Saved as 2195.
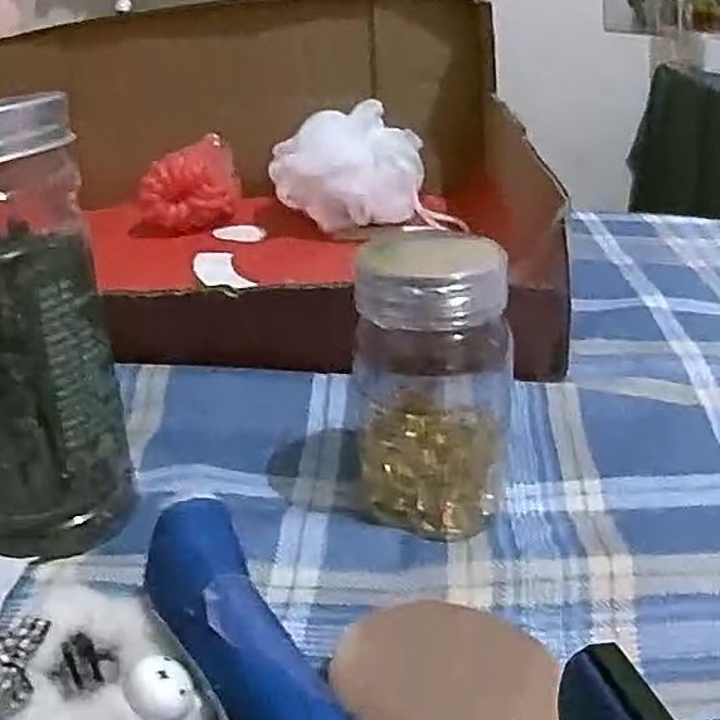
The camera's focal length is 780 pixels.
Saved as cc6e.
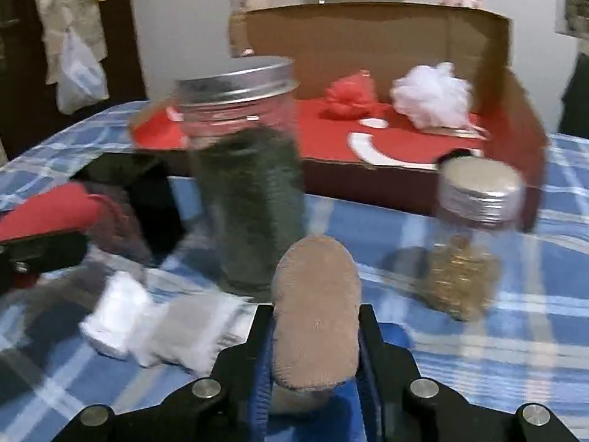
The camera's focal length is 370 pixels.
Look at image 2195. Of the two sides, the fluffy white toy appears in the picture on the left.
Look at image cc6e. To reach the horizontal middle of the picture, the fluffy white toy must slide left.
